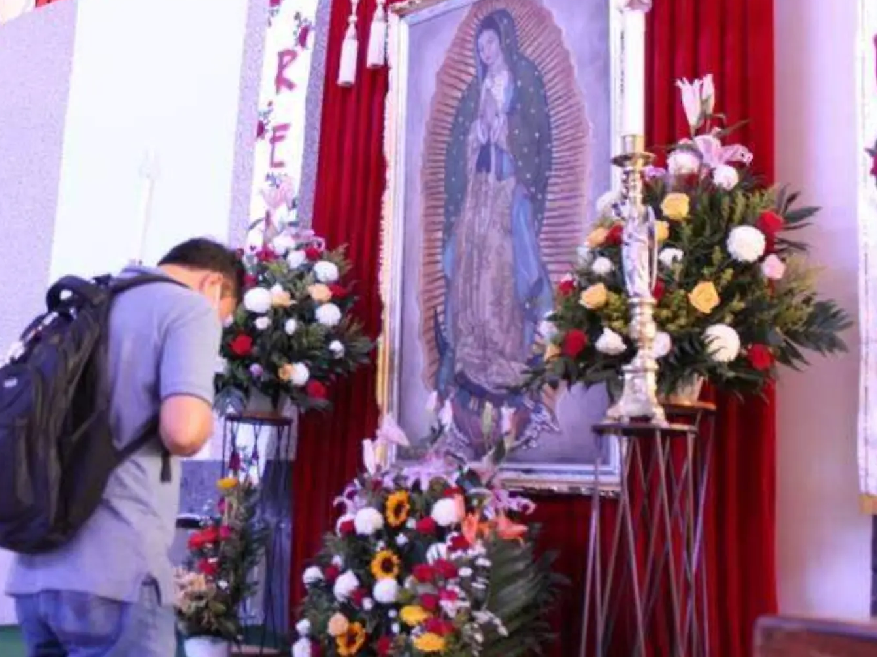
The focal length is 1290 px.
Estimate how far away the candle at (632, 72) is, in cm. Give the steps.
Edges: (633, 11), (632, 134)
True size ≈ 31.3 cm
Apparent size = √((633 - 632)² + (134 - 11)²) = 123 px
Depth = focal length × true size / apparent size = 1290 × 31.3 / 123 = 328.3 cm
